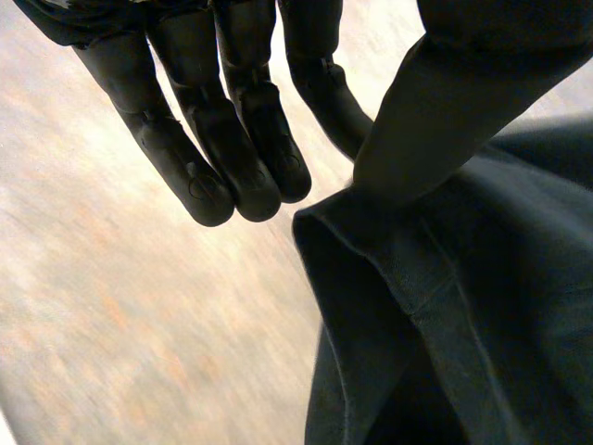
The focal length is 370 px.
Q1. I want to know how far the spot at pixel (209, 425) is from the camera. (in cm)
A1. Roughly 66.6 cm.

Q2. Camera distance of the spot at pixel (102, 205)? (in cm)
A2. Roughly 63.8 cm.

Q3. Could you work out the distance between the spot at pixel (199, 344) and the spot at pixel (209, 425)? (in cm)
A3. Roughly 15.2 cm.

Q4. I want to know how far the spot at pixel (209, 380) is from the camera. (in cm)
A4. Roughly 67.1 cm.

